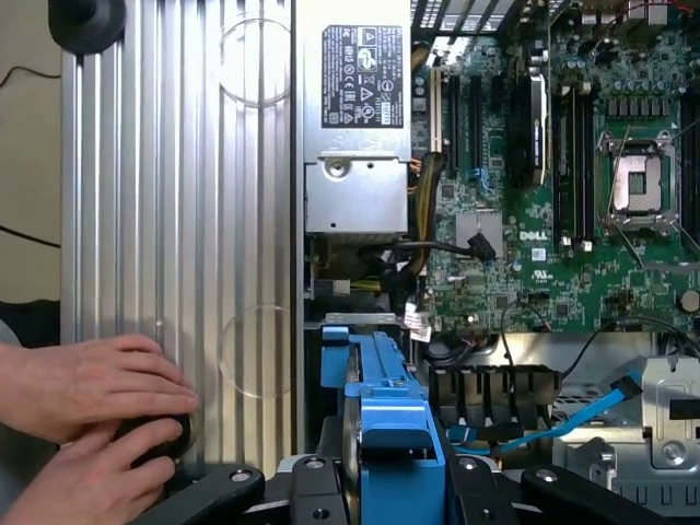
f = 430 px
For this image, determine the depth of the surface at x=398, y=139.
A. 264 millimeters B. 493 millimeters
A. 264 millimeters
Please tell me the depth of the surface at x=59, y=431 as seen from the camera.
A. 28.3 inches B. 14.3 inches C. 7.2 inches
B. 14.3 inches
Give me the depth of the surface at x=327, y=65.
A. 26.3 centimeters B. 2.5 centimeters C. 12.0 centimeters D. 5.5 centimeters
A. 26.3 centimeters
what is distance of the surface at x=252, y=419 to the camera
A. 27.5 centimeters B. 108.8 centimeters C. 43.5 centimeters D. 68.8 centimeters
C. 43.5 centimeters
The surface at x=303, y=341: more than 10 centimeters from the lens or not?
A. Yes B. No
A. Yes
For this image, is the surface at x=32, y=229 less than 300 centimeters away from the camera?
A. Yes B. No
A. Yes
